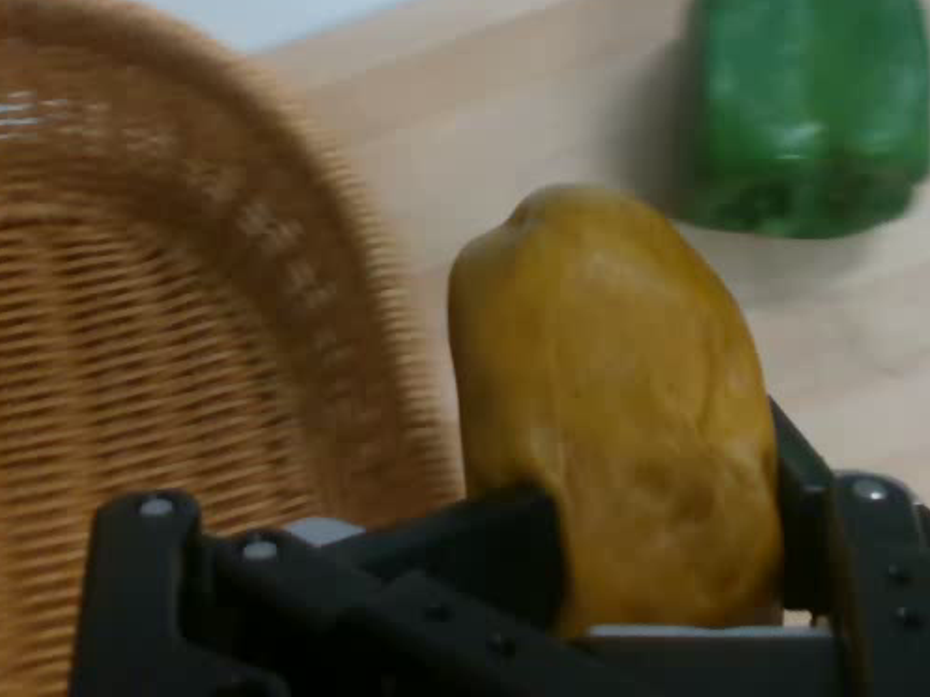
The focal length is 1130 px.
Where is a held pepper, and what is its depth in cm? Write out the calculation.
Pixel: (620, 400)
Endpoints: (461, 427), (765, 391)
Size in pixels = sqrt((765 - 461)^2 + (427 - 391)^2) = 306 px
Real size: about 4.2 cm
Depth = focal length * real size / size in pixels = 1130 * 4.2 / 306 = 15.5 cm
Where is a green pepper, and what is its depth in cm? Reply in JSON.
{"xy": [809, 81], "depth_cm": 29.8}
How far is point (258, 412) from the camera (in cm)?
34.1
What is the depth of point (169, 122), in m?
0.340
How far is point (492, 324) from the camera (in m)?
0.160
